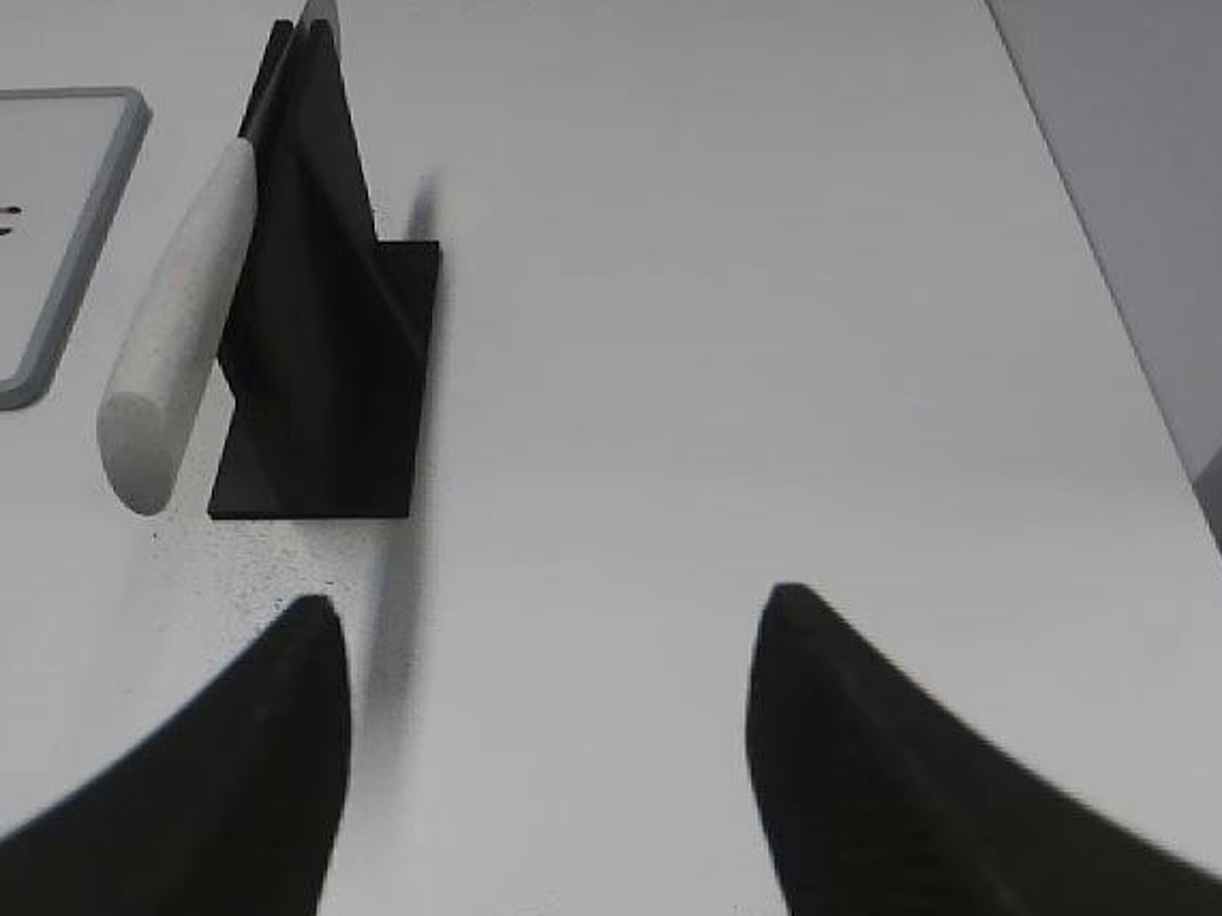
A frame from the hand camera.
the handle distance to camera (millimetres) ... 274
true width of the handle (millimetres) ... 23
